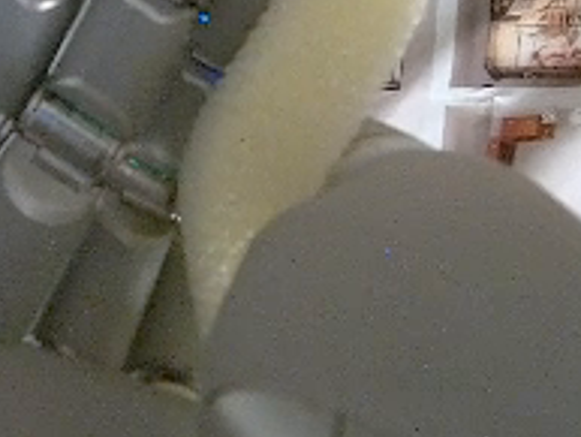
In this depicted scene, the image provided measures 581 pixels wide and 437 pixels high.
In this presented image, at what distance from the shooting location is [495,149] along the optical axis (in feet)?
2.371

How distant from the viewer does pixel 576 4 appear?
700 millimetres

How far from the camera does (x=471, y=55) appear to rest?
717 mm

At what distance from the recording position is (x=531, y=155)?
71.8 cm

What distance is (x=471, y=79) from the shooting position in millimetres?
720

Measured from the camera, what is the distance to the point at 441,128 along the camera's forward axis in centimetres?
72.9

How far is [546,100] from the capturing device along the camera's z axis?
71.3cm
